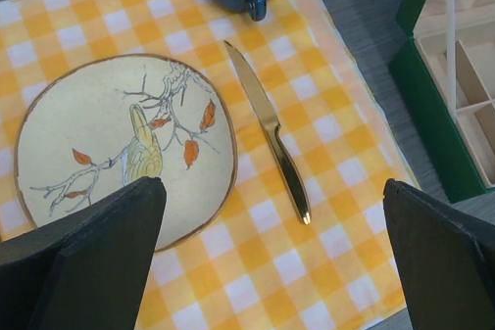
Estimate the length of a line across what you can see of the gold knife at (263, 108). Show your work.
Physical size: about 19.8 cm
Opposite edges: (238, 49), (310, 220)
Size in pixels = sqrt((310 - 238)^2 + (220 - 49)^2) = 186 px
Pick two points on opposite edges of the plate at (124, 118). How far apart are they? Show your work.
Physical size: about 19.5 cm
Opposite edges: (21, 126), (235, 167)
Size in pixels = sqrt((235 - 21)^2 + (167 - 126)^2) = 218 px
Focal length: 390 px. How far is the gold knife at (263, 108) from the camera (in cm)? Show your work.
Distance from the camera = focal length * physical size / size in pixels = 390 * 19.8 / 186 = 41.5 cm
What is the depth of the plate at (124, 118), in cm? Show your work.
Distance from the camera = focal length * physical size / size in pixels = 390 * 19.5 / 218 = 34.9 cm
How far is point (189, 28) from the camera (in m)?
0.423
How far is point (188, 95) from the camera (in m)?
0.386
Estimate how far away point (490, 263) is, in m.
0.077
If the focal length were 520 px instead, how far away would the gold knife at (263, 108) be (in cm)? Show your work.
Distance from the camera = focal length * physical size / size in pixels = 520 * 19.8 / 186 = 55.4 cm
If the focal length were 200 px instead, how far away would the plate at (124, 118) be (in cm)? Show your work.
Distance from the camera = focal length * physical size / size in pixels = 200 * 19.5 / 218 = 17.9 cm
